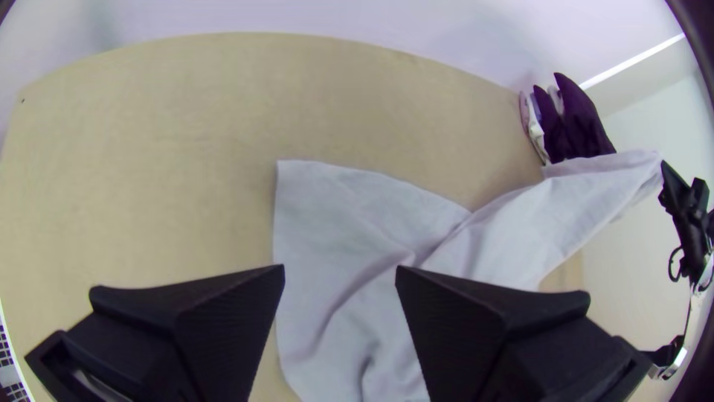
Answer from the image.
Input: distance camera pixel (503, 152)
Use cm. Round it.
Output: 38 cm
Input: How far does the camera sit from pixel (333, 315)? Use cm. Round it.
Output: 21 cm
Input: Does pixel (238, 176) fall at a range of less than 9 cm from the camera? Return a boolean.
Output: false
Input: Work out how far pixel (401, 35) is from the camera's viewpoint. Use cm. Round it.
Output: 39 cm
Input: does pixel (197, 173) exceed 8 cm in distance from the camera
Return a boolean.
Output: true
Input: Quick check: how far is pixel (268, 176) from pixel (503, 152)? Use cm. Round it.
Output: 39 cm
Input: How far away does pixel (317, 78) sit from the point where this was shot? Use cm. Round it.
Output: 26 cm
